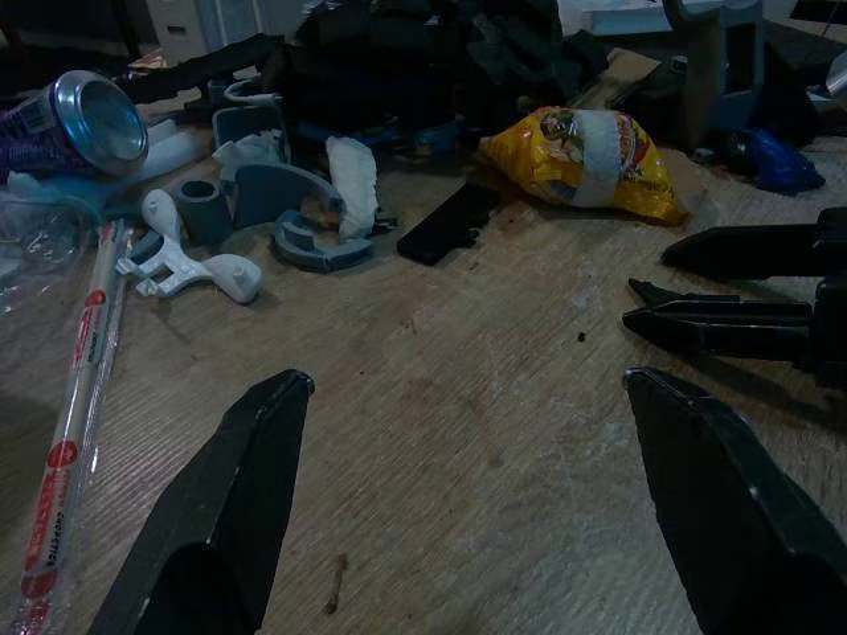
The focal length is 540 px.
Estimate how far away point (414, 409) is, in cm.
21.6
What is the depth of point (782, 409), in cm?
22.0
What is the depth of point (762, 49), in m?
0.393
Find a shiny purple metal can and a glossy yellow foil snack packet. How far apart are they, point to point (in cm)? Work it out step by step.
Shiny purple metal can: pixel (80, 125), depth ≈ 29.6 cm
Glossy yellow foil snack packet: pixel (582, 158), depth ≈ 31.4 cm
Offset in the image plane ≈ 28.1 cm
Depth offset = 31.4 - 29.6 = 1.8 cm
Total distance = sqrt(offset in the image plane^2 + depth offset^2) = sqrt(28.1^2 + 1.8^2) = 28.2 cm
